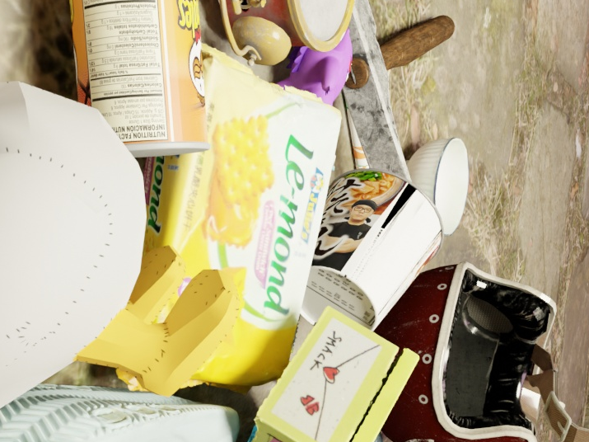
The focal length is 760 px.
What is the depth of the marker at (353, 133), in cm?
79.4
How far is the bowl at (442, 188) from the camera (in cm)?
91.6
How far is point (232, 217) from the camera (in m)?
0.518
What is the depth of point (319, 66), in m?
0.620
